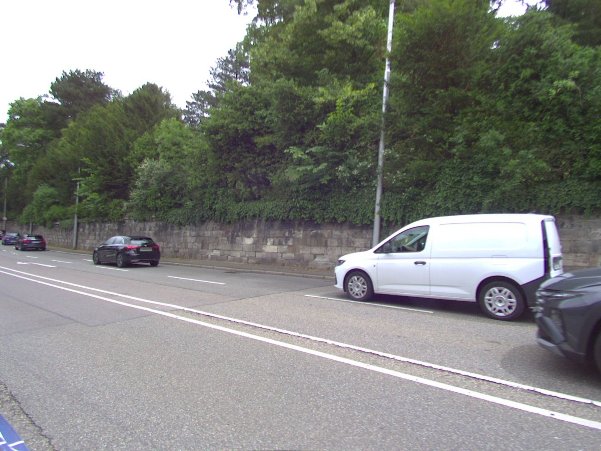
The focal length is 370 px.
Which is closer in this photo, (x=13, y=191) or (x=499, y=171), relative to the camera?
(x=499, y=171)

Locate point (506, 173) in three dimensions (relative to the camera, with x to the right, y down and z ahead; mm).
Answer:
(5255, -1286, 9863)

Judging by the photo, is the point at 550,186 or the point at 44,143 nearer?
the point at 550,186

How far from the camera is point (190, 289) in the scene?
37.1ft

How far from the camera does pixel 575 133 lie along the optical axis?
9.55 meters

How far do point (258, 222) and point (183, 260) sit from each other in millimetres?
6056

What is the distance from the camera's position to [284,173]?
584 inches

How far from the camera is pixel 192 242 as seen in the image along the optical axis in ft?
64.5

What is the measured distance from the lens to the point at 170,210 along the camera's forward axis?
68.4 feet

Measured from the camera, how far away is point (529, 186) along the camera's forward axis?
10.0 meters

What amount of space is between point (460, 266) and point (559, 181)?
4.85 meters

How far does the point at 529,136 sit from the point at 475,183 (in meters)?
1.65

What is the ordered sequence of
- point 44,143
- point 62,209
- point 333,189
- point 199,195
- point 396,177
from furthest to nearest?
point 44,143, point 62,209, point 199,195, point 333,189, point 396,177

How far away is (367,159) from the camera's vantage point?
12.8m

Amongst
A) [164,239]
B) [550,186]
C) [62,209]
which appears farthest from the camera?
[62,209]

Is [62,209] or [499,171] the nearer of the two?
[499,171]

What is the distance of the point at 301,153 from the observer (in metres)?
14.7

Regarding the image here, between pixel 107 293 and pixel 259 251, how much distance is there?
6968 millimetres

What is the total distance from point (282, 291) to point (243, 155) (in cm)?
774

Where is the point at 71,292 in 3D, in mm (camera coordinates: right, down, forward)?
(-6920, 1961, 11004)

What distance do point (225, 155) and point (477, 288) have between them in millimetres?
13228

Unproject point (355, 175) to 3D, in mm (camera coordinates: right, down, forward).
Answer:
(1832, -1624, 12685)

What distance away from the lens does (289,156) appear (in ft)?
44.0
